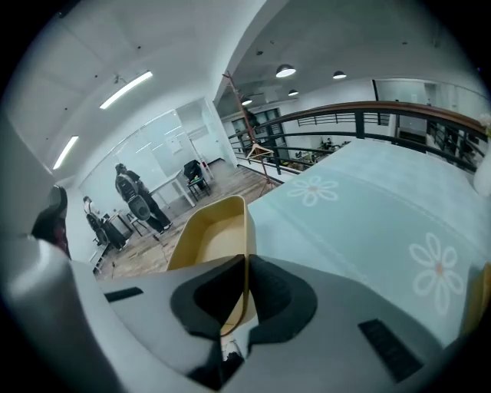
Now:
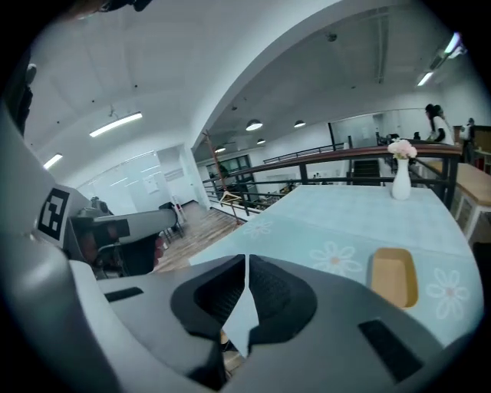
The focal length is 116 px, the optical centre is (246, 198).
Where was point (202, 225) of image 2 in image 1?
[229, 183]
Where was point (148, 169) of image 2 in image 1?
[170, 131]
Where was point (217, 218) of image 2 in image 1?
[245, 176]
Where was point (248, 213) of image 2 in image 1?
[280, 172]
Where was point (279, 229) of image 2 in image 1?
[349, 194]
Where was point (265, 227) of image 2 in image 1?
[325, 189]
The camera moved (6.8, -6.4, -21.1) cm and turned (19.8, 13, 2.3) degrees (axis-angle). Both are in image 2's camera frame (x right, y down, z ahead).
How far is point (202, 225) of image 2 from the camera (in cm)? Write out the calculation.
Match in image 1: (229, 183)
Lens distortion: small
Corrected for the turn = (229, 183) rotated by (-19.8, -13, -2.3) degrees = (200, 225)
Shift in x = 200 − 202 = -2 px, too small to triangulate
Depth ≈ 274.2 cm
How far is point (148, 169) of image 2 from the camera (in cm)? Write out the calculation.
Match in image 1: (170, 131)
Lens distortion: too large to triangulate
Depth ≈ 272.6 cm
